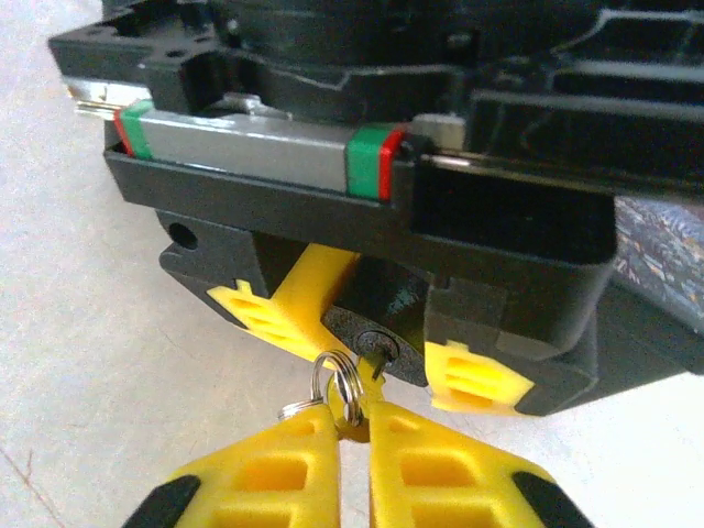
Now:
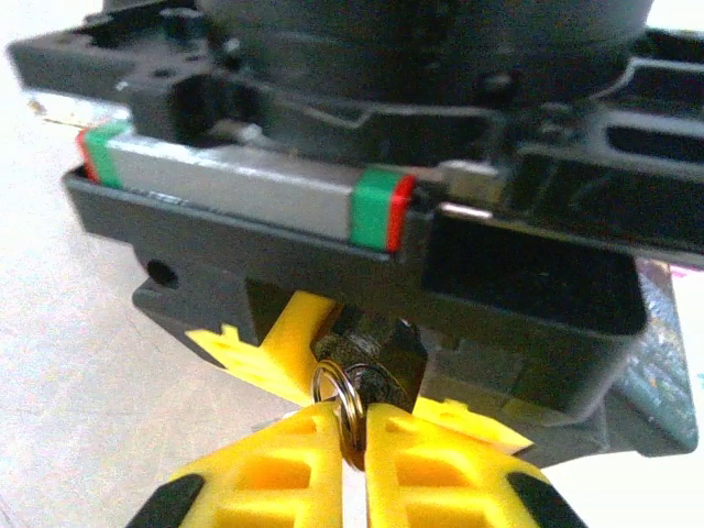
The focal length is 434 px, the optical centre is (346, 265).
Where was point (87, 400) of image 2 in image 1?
[127, 412]
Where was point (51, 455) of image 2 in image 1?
[98, 467]
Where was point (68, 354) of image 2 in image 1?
[106, 369]
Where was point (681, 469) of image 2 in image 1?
out of view
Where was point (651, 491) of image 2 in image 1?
out of view
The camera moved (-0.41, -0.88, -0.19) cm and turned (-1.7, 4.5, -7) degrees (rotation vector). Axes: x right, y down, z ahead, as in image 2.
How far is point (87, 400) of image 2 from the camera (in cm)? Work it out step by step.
In image 1: (127, 412)
Lens distortion: small
Without the rotation = (127, 412) rotated by (1.7, -4.5, 7) degrees = (68, 373)
Disparity in y = 373 - 400 = -27 px
Pixels from centre = 373 - 265 = 108 px
Depth = (focal length * move down - pixels from centre * move ahead) / disparity = (434 * (-0.88) - 108 * (-0.19)) / (-27) = (-381.92 - (-20.52)) / (-27) = -361.4 / (-27) = 13.4 cm
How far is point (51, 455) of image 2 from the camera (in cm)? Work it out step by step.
In image 1: (98, 467)
Lens distortion: small
Without the rotation = (98, 467) rotated by (1.7, -4.5, 7) degrees = (31, 427)
Disparity in y = 427 - 455 = -28 px
Pixels from centre = 427 - 265 = 162 px
Depth = (focal length * move down - pixels from centre * move ahead) / disparity = (434 * (-0.88) - 162 * (-0.19)) / (-28) = (-381.92 - (-30.78)) / (-28) = -351.14 / (-28) = 12.5 cm
